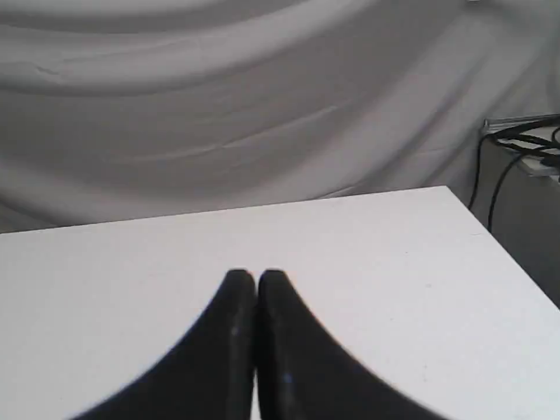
**Question:** The surface at (503, 333) and the surface at (363, 97): which of them is farther from the lens?
**Answer:** The surface at (363, 97)

**Question:** The surface at (122, 51) and the surface at (433, 175): which of them is farther from the lens?
**Answer:** The surface at (433, 175)

**Question:** The surface at (98, 342) and the surface at (176, 238): which of them is farther from the lens?
**Answer:** The surface at (176, 238)

**Question:** From where this photo was taken, how far away is the surface at (504, 210) in m?
**Answer:** 1.076 m

**Question:** Roughly how far is the surface at (504, 210) from the surface at (503, 333) in the actual scene in m?
**Answer:** 0.675 m

